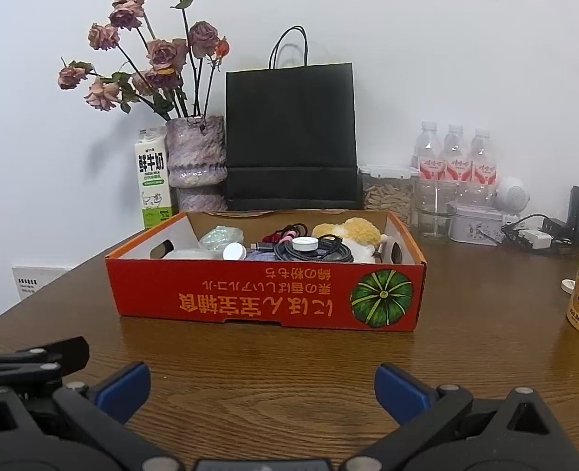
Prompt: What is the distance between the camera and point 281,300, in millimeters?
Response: around 323 mm

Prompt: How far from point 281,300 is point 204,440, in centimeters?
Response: around 15.5 cm

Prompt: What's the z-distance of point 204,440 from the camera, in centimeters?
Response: around 19.4 cm

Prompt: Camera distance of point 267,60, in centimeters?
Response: around 71.3 cm

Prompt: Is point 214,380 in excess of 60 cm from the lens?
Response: no

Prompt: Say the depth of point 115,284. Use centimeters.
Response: around 34.5 cm

